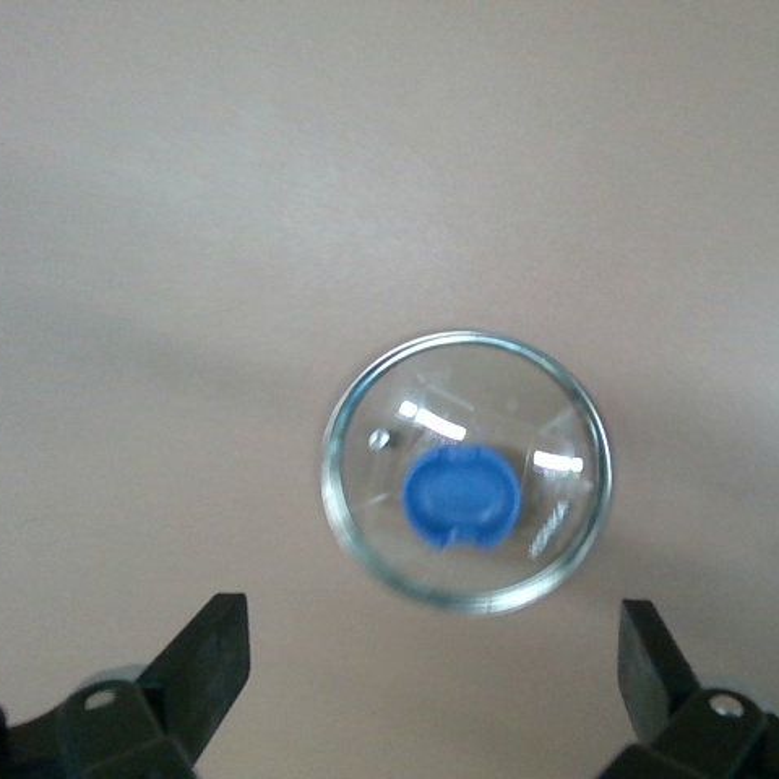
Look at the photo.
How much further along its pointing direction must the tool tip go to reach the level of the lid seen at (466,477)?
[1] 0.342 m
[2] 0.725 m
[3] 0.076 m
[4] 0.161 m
4

